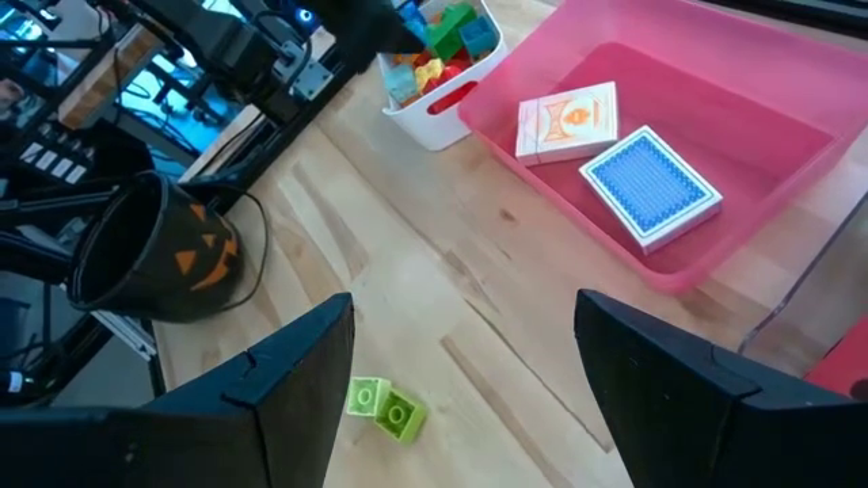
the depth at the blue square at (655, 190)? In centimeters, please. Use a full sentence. The distance between the lens and the blue square at (655, 190) is 34.2 cm.
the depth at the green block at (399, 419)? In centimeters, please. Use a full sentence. The distance between the lens and the green block at (399, 419) is 36.5 cm.
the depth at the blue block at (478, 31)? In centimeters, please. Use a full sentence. The distance between the lens and the blue block at (478, 31) is 47.9 cm.
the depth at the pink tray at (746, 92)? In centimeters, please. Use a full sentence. The distance between the lens and the pink tray at (746, 92) is 35.9 cm.
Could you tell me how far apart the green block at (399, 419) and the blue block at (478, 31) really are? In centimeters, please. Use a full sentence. Between the green block at (399, 419) and the blue block at (478, 31), the distance is 39.9 cm.
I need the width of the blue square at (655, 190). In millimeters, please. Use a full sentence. Width-wise, the blue square at (655, 190) comes in at 54 mm.
